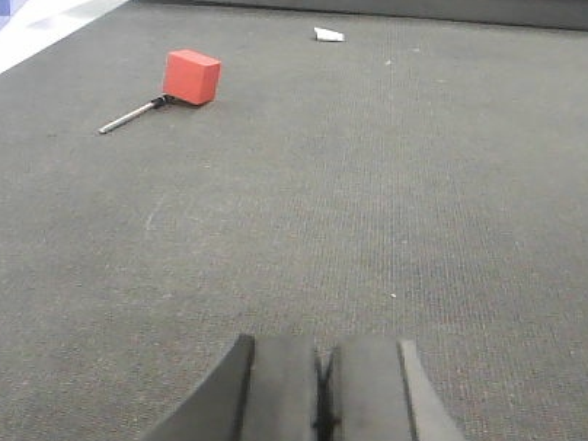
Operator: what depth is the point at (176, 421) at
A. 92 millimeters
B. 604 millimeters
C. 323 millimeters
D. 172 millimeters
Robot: A
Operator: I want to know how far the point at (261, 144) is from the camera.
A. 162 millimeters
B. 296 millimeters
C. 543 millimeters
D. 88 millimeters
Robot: C
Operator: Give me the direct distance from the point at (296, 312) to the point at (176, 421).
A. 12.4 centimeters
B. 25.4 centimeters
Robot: B
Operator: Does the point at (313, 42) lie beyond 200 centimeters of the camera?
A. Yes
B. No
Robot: B
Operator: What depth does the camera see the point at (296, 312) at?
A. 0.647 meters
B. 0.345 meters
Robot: B
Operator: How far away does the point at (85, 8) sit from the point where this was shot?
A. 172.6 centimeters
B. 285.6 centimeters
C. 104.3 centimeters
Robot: C
